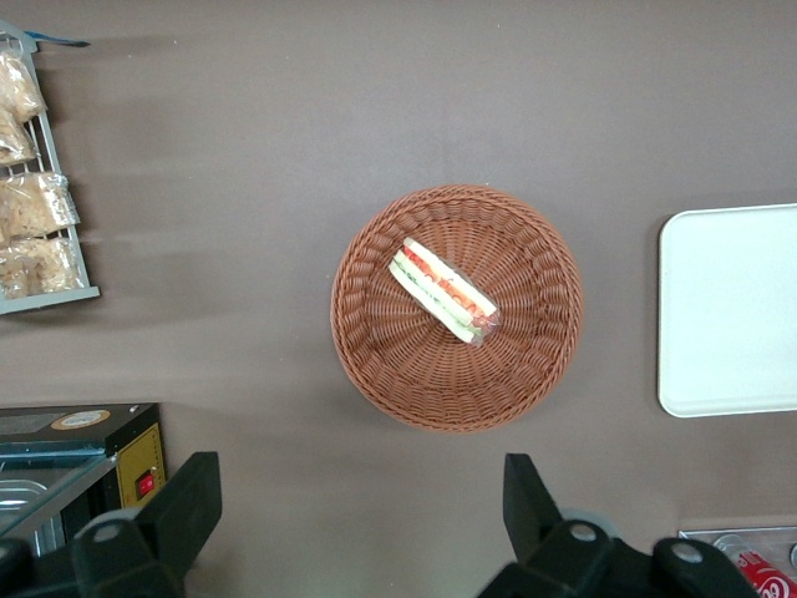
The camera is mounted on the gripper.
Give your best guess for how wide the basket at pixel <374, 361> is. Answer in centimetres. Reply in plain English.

The true width of the basket at pixel <374, 361> is 29.3 centimetres.

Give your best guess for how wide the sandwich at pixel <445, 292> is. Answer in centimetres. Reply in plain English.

The true width of the sandwich at pixel <445, 292> is 5.2 centimetres.

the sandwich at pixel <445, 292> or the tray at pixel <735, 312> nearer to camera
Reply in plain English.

Comparing the sandwich at pixel <445, 292> with the tray at pixel <735, 312>, the nearer to the camera is the sandwich.

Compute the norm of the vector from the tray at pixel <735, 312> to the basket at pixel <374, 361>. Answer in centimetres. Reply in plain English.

The straight-line distance between the tray at pixel <735, 312> and the basket at pixel <374, 361> is 46.3 centimetres.

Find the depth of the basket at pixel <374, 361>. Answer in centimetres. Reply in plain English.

The distance from the camera to the basket at pixel <374, 361> is 60.7 centimetres.

